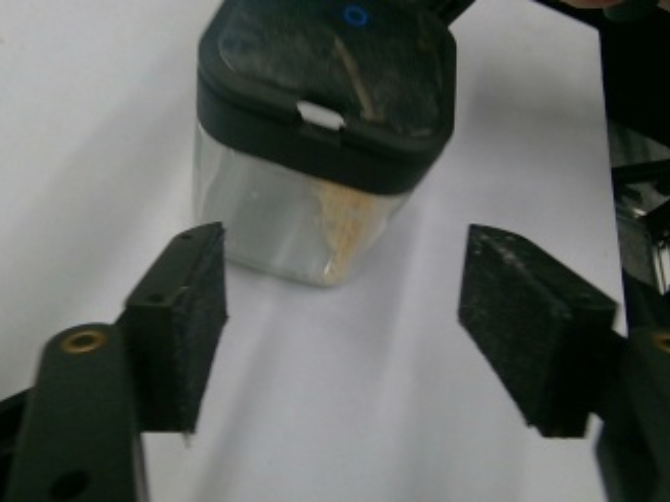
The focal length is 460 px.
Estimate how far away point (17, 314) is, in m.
0.158
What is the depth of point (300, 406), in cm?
16.5
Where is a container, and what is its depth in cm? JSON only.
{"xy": [327, 78], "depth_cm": 12.6}
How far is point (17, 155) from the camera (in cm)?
18.9
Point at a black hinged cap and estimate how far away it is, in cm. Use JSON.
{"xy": [356, 57], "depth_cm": 13.3}
